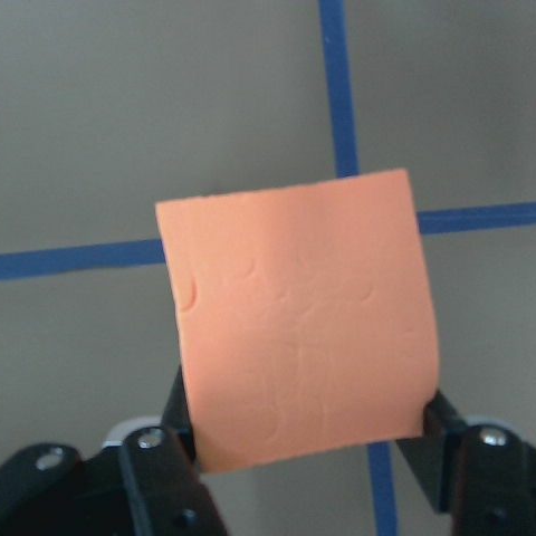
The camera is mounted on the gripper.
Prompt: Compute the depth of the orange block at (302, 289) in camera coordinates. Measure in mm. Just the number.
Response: 123

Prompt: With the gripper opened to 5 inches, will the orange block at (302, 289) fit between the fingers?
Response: yes

